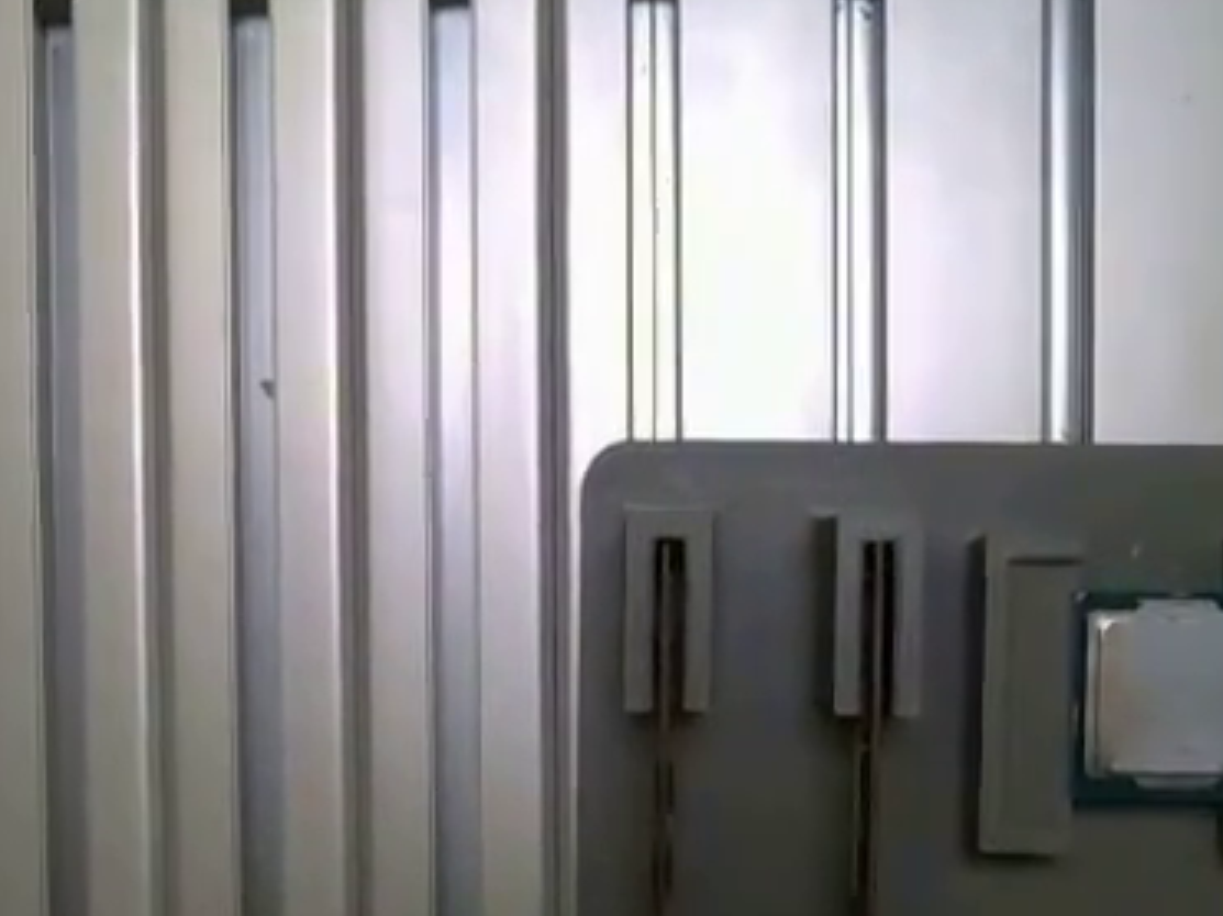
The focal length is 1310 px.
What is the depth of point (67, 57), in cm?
25.9
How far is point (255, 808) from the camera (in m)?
0.257
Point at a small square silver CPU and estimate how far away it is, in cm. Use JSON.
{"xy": [1178, 670], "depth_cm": 22.7}
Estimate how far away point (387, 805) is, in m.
0.254
